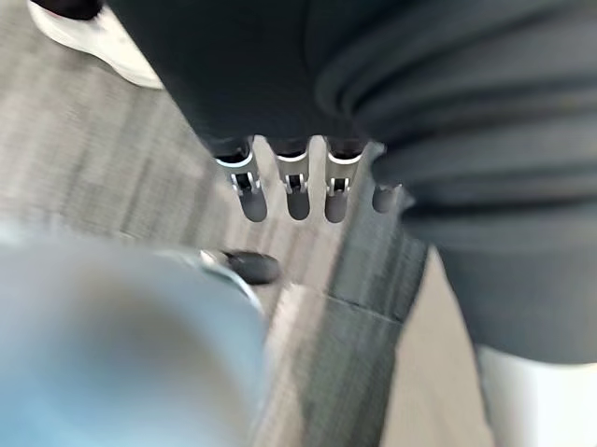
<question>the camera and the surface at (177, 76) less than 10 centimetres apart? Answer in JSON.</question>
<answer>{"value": true}</answer>
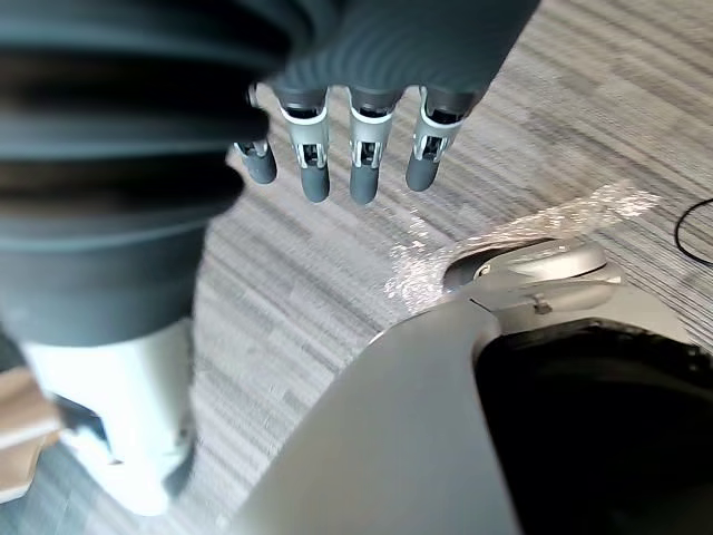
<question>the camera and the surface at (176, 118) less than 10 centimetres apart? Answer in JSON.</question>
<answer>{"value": true}</answer>
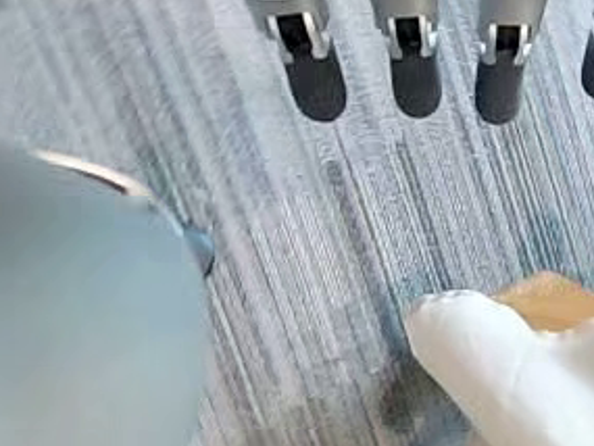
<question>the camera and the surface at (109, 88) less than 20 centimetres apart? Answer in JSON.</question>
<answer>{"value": false}</answer>
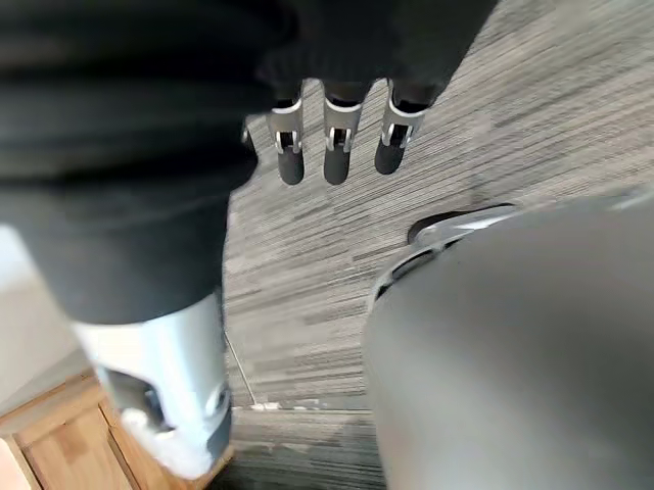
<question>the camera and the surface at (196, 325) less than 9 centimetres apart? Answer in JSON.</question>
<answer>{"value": true}</answer>
